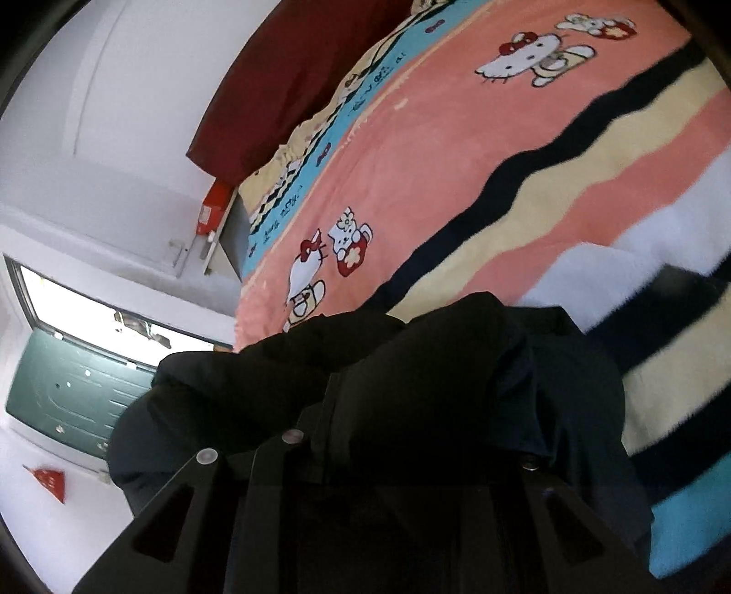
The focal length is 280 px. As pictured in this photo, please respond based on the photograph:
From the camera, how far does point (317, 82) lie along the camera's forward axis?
36.11 inches

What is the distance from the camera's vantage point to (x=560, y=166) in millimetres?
166

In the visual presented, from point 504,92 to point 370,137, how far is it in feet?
1.04

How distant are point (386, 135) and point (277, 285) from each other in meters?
0.40

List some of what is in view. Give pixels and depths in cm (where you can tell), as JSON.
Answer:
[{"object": "bed", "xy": [457, 160], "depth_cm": 28.2}, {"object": "red box", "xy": [215, 206], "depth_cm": 121.8}, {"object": "window", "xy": [92, 320]}]

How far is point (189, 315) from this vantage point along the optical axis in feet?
3.92

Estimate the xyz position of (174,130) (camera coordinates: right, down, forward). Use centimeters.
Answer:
(-110.1, -100.6, 102.9)

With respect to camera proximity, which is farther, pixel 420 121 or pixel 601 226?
pixel 420 121

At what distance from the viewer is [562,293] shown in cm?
15.2

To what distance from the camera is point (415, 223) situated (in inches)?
12.24

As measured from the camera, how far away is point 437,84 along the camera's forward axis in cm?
37.8

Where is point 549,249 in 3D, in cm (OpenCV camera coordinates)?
(12.5, -4.4, 16.7)

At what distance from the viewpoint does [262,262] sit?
0.86m

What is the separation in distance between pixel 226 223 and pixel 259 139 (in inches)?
18.52

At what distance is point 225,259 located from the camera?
49.64 inches

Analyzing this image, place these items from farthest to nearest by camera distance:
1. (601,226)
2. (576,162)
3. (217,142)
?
(217,142) → (576,162) → (601,226)

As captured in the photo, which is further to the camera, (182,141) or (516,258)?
(182,141)

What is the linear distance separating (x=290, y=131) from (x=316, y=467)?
1.40 meters
